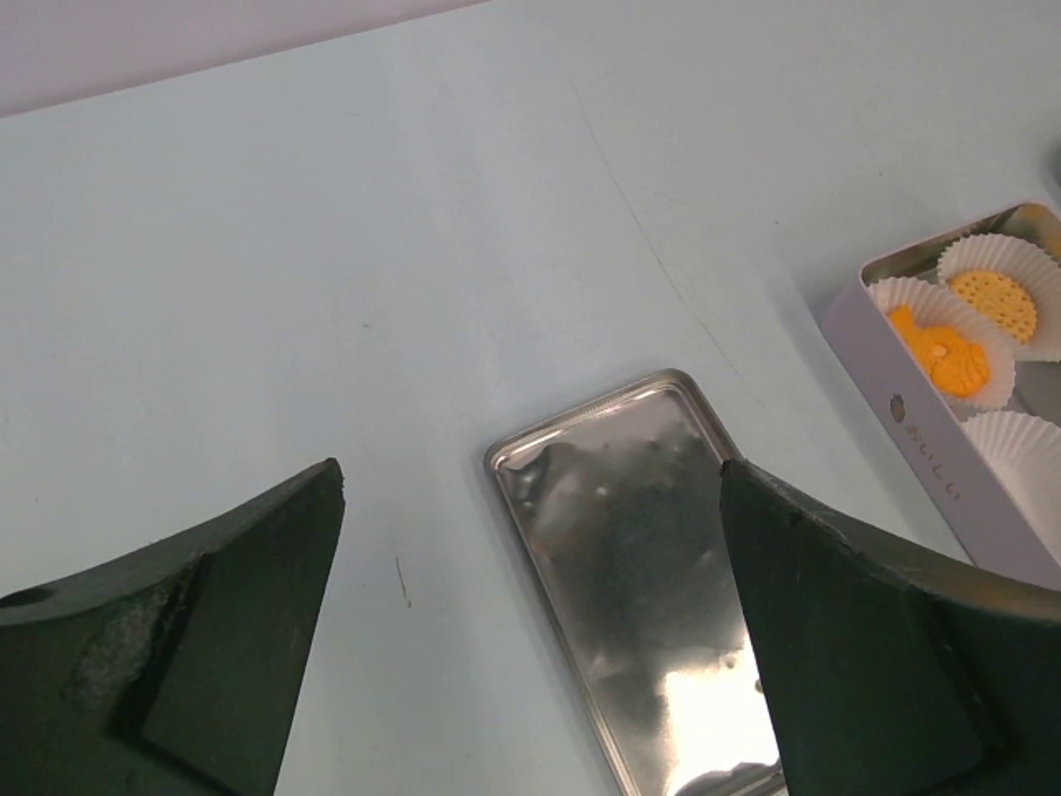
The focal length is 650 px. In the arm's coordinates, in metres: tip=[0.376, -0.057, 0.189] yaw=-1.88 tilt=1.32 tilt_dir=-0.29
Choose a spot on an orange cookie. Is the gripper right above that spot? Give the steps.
Orange cookie: at (997, 297)
Spot straight below the gripper: (551, 597)
Gap right in the image ≈ 0.245 m
Gap up in the image ≈ 0.153 m
Image right, in the arm's axes = (cos(yaw), sin(yaw)) = (cos(-1.88), sin(-1.88)) = (-0.304, -0.953)
Image up, in the arm's axes = (-sin(yaw), cos(yaw)) = (0.953, -0.304)
Move = gap right × image right + gap up × image up = 0.245 × (-0.304, -0.953) + 0.153 × (0.953, -0.304) = (0.071, -0.280) m
Target = tip + move = (0.376, -0.057) + (0.071, -0.280) = (0.447, -0.337) m
Length of the move = √(0.071² + (-0.280)²) = 0.289 m
Lined up (within 0.02 m)? 0.289 ≥ 0.02, so no
